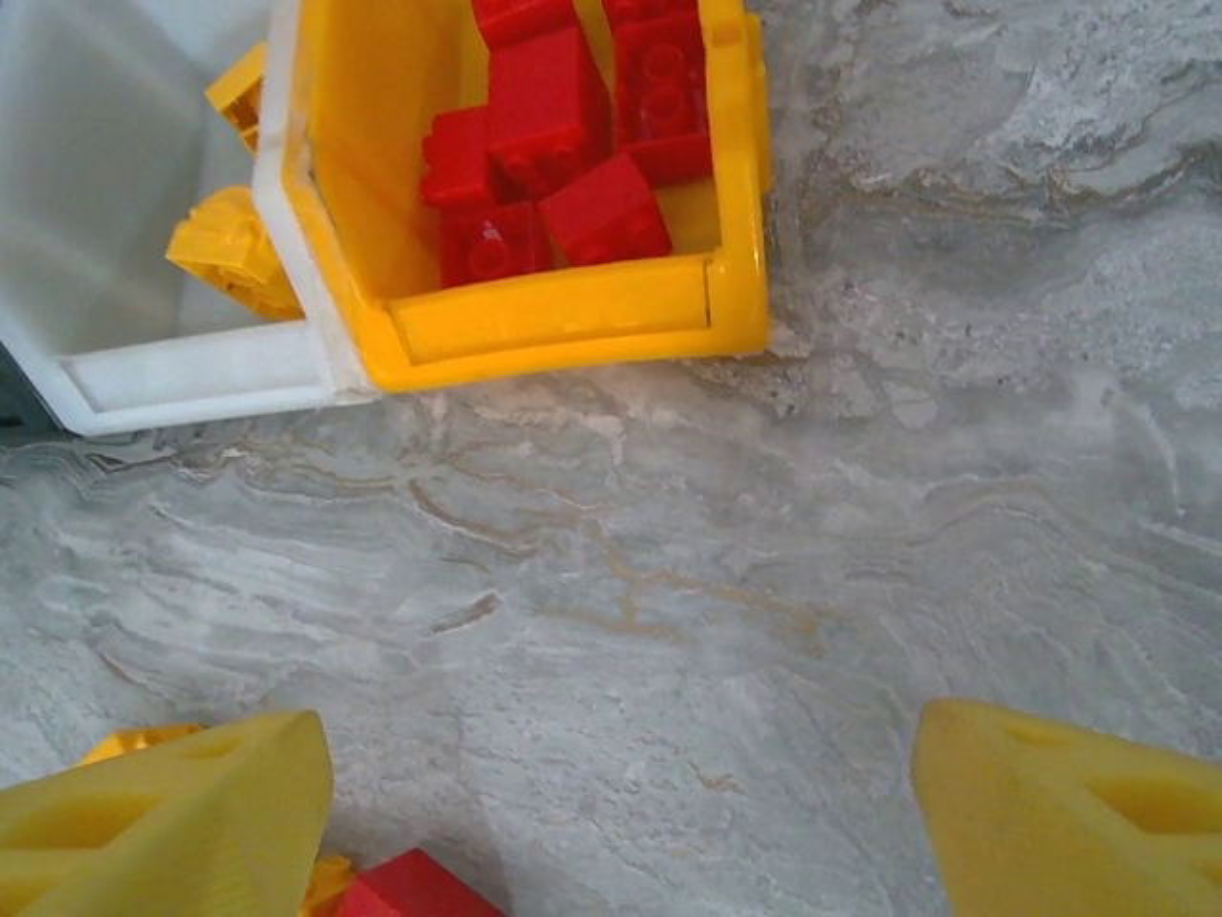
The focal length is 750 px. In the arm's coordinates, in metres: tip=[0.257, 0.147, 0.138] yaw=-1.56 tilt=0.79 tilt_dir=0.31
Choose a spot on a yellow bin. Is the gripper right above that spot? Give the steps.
Yellow bin: at (363, 75)
Where the gripper would land: (748, 711)
Offset right in the picture ≈ -0.091 m
Offset up in the picture ≈ 0.181 m
Picture right, in the arm's axes = (cos(yaw), sin(yaw)) = (cos(-1.56), sin(-1.56)) = (0.011, -1.000)
Picture up, in the arm's axes = (-sin(yaw), cos(yaw)) = (1.000, 0.011)
Move = offset right · picture right + offset up · picture up = -0.091 · (0.011, -1.000) + 0.181 · (1.000, 0.011) = (0.180, 0.093) m
Target = tip + move = (0.257, 0.147) + (0.180, 0.093) = (0.437, 0.240) m
Length of the move = √(0.180² + 0.093²) = 0.203 m
Lined up (within 0.02 m)? 0.203 ≥ 0.02, so no
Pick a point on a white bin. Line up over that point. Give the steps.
White bin: at (111, 138)
Where the gripper would land: (748, 711)
Offset right in the picture ≈ -0.212 m
Offset up in the picture ≈ 0.204 m
Picture right, in the arm's axes = (cos(yaw), sin(yaw)) = (cos(-1.56), sin(-1.56)) = (0.011, -1.000)
Picture up, in the arm's axes = (-sin(yaw), cos(yaw)) = (1.000, 0.011)
Move = offset right · picture right + offset up · picture up = -0.212 · (0.011, -1.000) + 0.204 · (1.000, 0.011) = (0.202, 0.214) m
Target = tip + move = (0.257, 0.147) + (0.202, 0.214) = (0.459, 0.361) m
Length of the move = √(0.202² + 0.214²) = 0.294 m
Lined up to begin with (within 0.02 m)? 0.294 ≥ 0.02, so no
